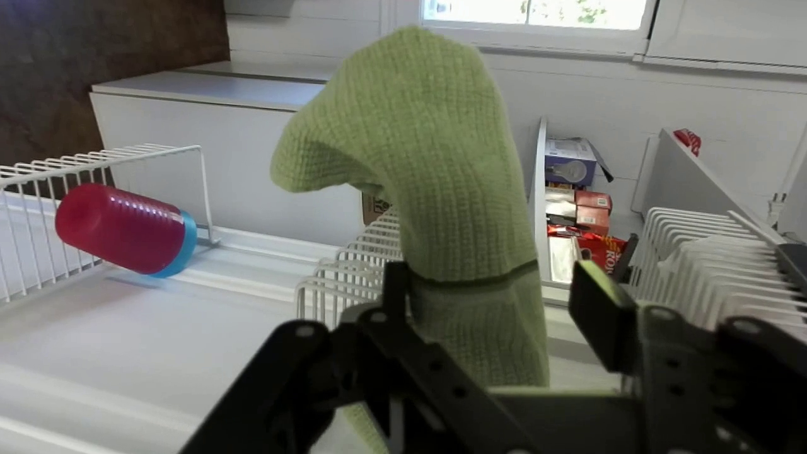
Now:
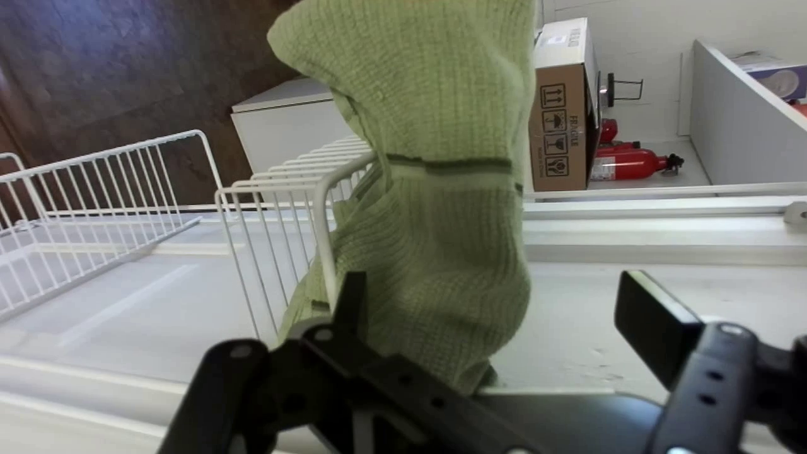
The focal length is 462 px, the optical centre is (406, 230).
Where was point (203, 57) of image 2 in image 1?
[66, 31]
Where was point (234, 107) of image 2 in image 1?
[96, 86]
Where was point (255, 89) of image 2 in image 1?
[126, 72]
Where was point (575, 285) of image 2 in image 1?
[206, 312]
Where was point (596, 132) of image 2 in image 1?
hidden
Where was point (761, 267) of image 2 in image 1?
hidden
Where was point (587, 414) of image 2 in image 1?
on the gripper
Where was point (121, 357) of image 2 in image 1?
out of view
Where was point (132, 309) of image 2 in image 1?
out of view
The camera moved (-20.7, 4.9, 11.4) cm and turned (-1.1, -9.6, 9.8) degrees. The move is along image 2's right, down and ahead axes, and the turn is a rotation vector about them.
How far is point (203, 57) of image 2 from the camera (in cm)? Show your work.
In image 1: (66, 31)
Lens distortion: small
Without the rotation = (66, 31) rotated by (1.1, 9.6, -9.8) degrees = (145, 91)
Shift in x = 145 - 203 = -58 px
Pixels from centre = 145 - 406 = -261 px
Depth = (focal length × move right - pixels from centre × move ahead) / shift = (462 × (-20.7) - (-261) × 11.4) / (-58) = (-9563.4 - (-2975.4)) / (-58) = -6588 / (-58) = 113.6 cm
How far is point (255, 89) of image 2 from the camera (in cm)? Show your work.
In image 1: (126, 72)
Lens distortion: small
Without the rotation = (126, 72) rotated by (1.1, 9.6, -9.8) degrees = (201, 116)
Shift in x = 201 - 255 = -54 px
Pixels from centre = 201 - 406 = -205 px
Depth = (focal length × move right - pixels from centre × move ahead) / shift = (462 × (-20.7) - (-205) × 11.4) / (-54) = (-9563.4 - (-2337)) / (-54) = -7226.4 / (-54) = 133.8 cm
